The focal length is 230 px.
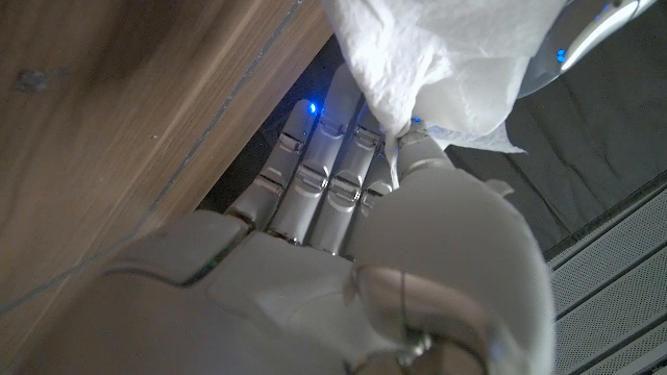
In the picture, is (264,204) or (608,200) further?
(608,200)

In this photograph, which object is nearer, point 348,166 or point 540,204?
point 348,166

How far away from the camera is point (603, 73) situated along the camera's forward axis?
535 mm

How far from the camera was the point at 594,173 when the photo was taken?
0.610m

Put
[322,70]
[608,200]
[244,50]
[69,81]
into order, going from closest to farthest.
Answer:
[69,81] < [244,50] < [322,70] < [608,200]

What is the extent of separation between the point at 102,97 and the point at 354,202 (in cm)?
17.9

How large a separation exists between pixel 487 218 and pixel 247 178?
2.133 ft

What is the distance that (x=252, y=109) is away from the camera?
1.405 ft

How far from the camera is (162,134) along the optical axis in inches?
9.48

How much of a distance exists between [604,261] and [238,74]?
1.719 metres

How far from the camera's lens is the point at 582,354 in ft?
4.084

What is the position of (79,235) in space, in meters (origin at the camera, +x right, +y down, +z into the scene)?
(-0.277, 0.040, 0.249)

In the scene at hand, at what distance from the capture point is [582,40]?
0.285 feet

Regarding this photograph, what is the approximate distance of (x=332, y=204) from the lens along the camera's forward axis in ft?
0.358

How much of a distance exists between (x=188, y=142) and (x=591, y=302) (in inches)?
69.87

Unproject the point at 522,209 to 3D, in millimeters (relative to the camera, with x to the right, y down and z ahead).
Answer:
(520, 37, 651)

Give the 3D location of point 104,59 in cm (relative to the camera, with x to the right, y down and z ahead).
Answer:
(-13.6, -7.3, 13.5)

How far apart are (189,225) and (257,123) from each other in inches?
19.95

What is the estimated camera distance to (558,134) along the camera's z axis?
58.2cm

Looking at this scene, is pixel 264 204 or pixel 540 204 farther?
pixel 540 204

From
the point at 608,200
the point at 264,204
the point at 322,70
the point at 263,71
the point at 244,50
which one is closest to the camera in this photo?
the point at 264,204

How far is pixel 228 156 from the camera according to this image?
1.727ft

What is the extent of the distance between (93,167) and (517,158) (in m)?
0.793
